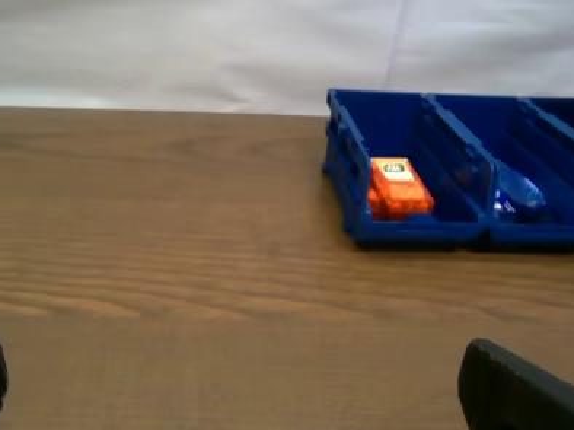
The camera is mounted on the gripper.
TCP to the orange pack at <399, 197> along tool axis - 273 millimetres.
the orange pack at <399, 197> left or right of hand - Right.
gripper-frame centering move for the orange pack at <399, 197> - 124 millimetres to the right / 98 millimetres down.
